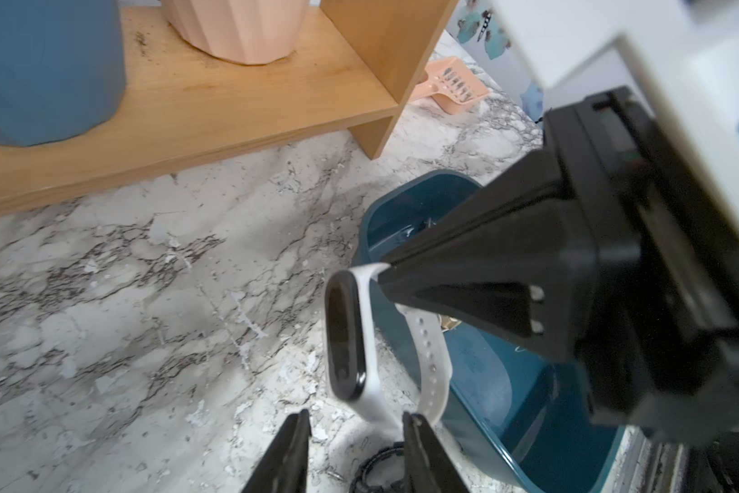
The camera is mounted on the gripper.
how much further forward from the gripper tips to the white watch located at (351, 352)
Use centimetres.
1.9 centimeters
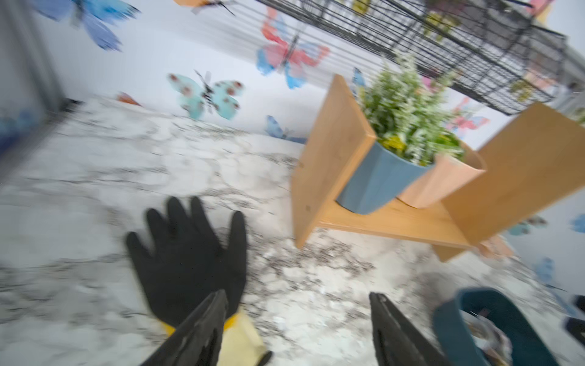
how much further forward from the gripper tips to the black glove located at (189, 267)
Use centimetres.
12.4 centimeters
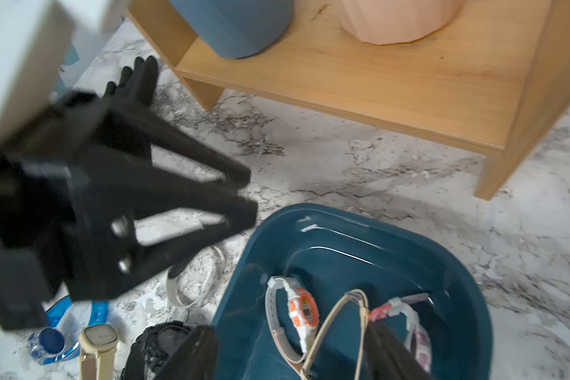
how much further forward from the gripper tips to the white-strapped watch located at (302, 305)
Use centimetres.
9.2 centimeters
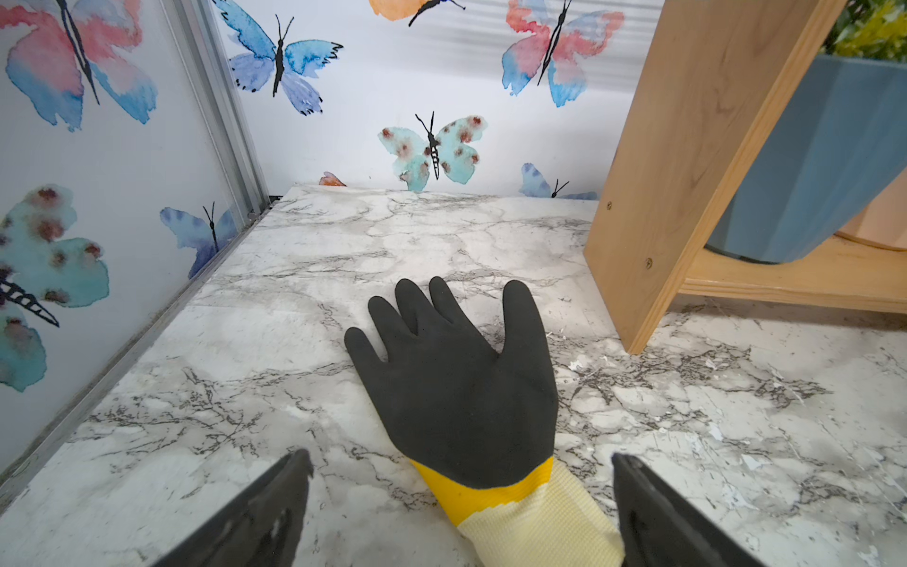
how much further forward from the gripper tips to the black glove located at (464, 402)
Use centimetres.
9.1 centimeters
